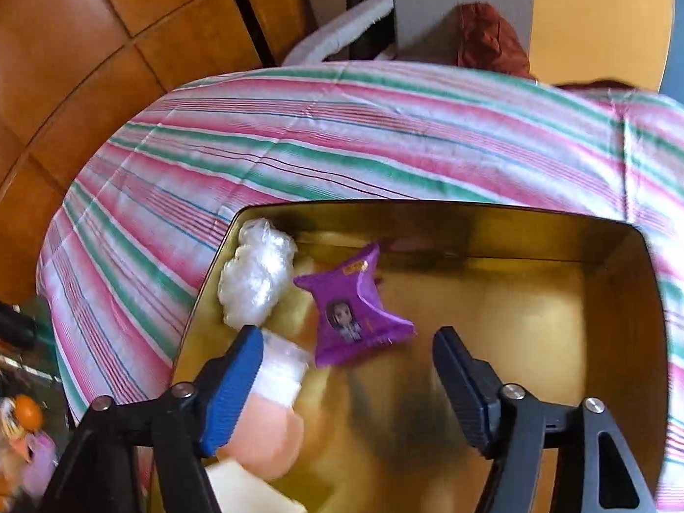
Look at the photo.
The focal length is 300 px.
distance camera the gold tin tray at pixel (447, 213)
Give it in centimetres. It's roughly 16.6 centimetres from the lens.
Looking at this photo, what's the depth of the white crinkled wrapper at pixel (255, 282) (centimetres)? I'd say 17.9 centimetres.
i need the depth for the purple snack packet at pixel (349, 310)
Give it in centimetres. 15.4 centimetres or so.
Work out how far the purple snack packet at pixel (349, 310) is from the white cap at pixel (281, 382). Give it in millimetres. The distance is about 53 millimetres.
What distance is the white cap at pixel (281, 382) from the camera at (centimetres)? Roughly 14.7 centimetres.
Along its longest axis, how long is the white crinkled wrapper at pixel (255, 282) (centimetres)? Roughly 7.1 centimetres at its longest.
